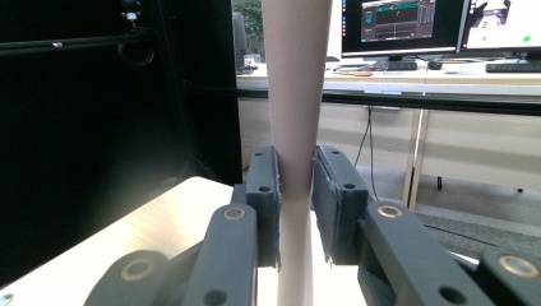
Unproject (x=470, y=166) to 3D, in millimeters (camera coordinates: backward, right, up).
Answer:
(-1296, 942, -65)

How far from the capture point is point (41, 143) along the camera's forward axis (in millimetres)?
1211

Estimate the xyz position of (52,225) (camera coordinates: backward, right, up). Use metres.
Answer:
(-1.297, -1.023, -0.342)

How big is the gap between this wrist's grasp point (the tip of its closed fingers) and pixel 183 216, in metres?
0.56

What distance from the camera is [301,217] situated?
0.377 ft

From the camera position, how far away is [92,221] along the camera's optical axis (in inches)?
56.75

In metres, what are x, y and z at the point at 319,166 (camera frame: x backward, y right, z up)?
(-0.093, 0.017, -0.005)

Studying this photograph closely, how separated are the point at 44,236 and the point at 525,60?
235.9 centimetres

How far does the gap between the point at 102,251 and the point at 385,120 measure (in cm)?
131.5

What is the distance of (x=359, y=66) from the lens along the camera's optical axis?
156.5 cm

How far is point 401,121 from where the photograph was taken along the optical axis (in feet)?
4.51

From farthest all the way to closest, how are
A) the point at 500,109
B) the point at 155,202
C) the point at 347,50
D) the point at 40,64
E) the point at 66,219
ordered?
the point at 347,50 > the point at 66,219 > the point at 40,64 > the point at 500,109 > the point at 155,202

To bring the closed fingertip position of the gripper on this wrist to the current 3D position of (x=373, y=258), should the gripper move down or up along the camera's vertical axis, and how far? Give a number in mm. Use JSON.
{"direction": "down", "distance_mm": 20}

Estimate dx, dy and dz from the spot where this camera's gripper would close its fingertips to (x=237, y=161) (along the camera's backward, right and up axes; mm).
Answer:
(-1536, -199, -45)

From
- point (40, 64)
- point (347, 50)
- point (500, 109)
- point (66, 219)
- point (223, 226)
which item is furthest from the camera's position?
point (347, 50)

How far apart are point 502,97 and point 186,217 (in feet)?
3.54

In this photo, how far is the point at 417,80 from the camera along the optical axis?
127.2 centimetres

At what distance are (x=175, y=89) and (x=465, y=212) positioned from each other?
174.2 centimetres

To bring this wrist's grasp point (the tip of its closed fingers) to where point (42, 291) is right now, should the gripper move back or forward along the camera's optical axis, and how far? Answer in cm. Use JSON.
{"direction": "forward", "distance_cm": 35.4}

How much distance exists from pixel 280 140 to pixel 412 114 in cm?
142.5

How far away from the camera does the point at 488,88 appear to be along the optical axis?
1067 millimetres

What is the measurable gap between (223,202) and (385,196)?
1.41m

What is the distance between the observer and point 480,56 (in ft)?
4.45

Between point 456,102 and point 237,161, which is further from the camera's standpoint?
point 237,161

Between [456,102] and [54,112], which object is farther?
[54,112]

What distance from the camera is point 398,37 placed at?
1.50 meters
